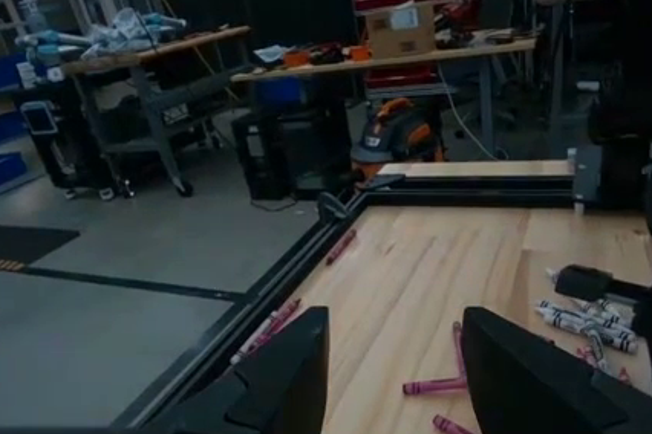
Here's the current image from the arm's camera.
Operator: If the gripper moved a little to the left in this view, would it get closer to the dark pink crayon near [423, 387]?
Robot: no
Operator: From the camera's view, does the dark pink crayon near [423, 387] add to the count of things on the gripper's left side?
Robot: no
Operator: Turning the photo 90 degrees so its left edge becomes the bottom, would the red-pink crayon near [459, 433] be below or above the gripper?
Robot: above
